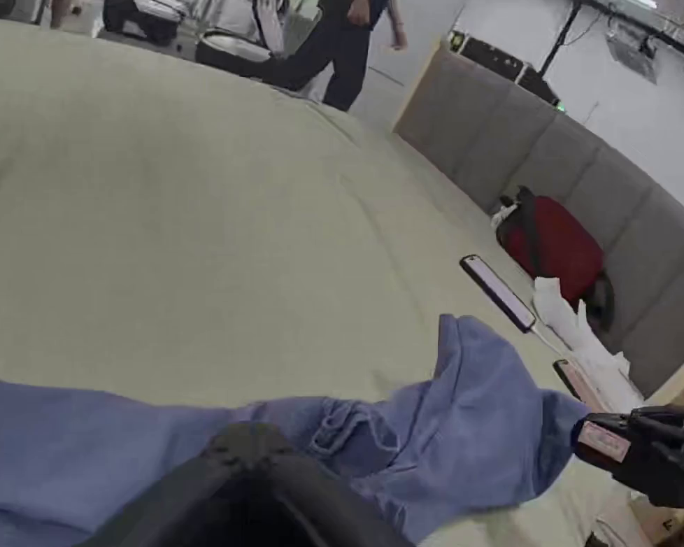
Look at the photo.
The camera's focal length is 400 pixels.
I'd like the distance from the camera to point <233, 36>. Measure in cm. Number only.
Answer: 255.6
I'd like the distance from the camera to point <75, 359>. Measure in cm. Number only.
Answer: 18.2
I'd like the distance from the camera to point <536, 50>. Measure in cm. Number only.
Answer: 549.5
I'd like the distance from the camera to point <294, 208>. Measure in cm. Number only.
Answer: 47.2
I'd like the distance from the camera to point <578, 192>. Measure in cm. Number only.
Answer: 86.5
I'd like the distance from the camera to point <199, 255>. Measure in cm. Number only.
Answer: 31.3
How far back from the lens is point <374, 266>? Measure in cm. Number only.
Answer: 46.7
